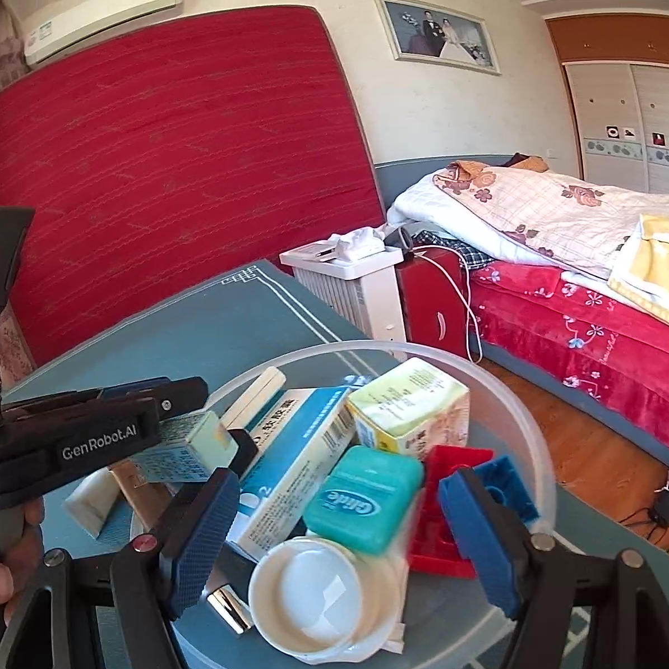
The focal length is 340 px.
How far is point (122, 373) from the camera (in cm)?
39.6
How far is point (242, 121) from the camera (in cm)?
108.3
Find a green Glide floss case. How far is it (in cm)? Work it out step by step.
Location: (363, 498)
Edge pixels: (326, 479), (409, 516)
Apparent size = √((409 − 326)² + (516 − 479)²) = 91 px
Real size ≈ 4.0 cm
Distance = focal length × real size ÷ apparent size = 340 × 4.0 ÷ 91 = 14.9 cm
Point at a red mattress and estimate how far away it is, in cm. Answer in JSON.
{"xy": [170, 166], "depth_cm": 101.8}
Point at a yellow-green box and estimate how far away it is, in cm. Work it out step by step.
Location: (405, 403)
Edge pixels: (356, 425), (469, 392)
Apparent size = √((469 − 356)² + (425 − 392)²) = 118 px
Real size ≈ 6.2 cm
Distance = focal length × real size ÷ apparent size = 340 × 6.2 ÷ 118 = 17.9 cm
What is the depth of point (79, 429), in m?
0.074
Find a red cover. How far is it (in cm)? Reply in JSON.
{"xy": [630, 347], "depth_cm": 77.8}
